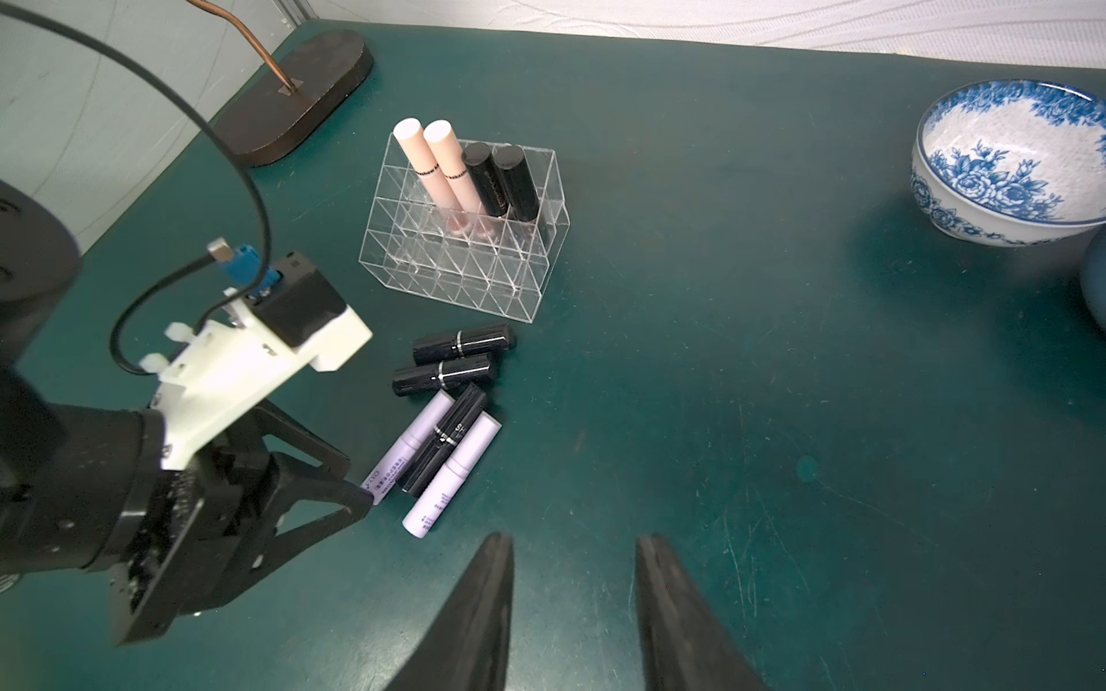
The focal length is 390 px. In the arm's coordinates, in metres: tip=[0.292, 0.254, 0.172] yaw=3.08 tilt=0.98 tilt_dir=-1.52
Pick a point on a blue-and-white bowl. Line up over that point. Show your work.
Blue-and-white bowl: at (1008, 171)
Where the gripper would land: (609, 563)
Offset right in the image ≈ 0.297 m
Offset up in the image ≈ 0.232 m
Image right, in the arm's axes = (cos(yaw), sin(yaw)) = (cos(3.08), sin(3.08)) = (-0.998, 0.062)
Image up, in the arm's axes = (-sin(yaw), cos(yaw)) = (-0.062, -0.998)
Move = offset right × image right + offset up × image up = 0.297 × (-0.998, 0.062) + 0.232 × (-0.062, -0.998) = (-0.311, -0.213) m
Goal = tip + move = (0.292, 0.254) + (-0.311, -0.213) = (-0.019, 0.041) m
Distance to move = √((-0.311)² + (-0.213)²) = 0.377 m
Lined up to begin with (within 0.02 m)? 0.377 ≥ 0.02, so no
